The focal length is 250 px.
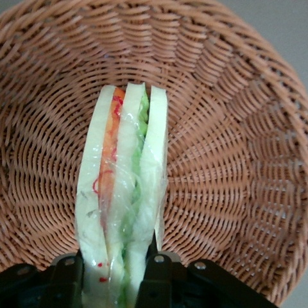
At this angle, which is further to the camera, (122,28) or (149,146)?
(122,28)

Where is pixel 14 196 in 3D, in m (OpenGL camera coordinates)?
(-0.129, -0.039, -0.229)

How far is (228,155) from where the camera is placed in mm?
210

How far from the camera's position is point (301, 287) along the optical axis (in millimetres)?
251

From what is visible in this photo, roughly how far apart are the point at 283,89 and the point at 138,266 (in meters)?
0.137

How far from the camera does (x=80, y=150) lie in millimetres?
221

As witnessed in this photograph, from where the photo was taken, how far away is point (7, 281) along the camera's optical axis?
100 millimetres

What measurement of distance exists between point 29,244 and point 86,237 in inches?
5.87

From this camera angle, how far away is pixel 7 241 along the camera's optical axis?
0.737ft

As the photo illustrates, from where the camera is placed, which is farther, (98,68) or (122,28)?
(98,68)

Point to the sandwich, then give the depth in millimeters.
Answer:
(121, 199), 131 millimeters

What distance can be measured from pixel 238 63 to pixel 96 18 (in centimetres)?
9.9

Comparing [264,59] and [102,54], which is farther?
[102,54]

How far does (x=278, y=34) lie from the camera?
209 mm

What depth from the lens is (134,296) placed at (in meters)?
0.123

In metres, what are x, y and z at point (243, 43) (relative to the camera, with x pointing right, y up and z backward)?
(0.056, 0.068, -0.154)

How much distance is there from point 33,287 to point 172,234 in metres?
0.143

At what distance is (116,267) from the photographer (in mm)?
122
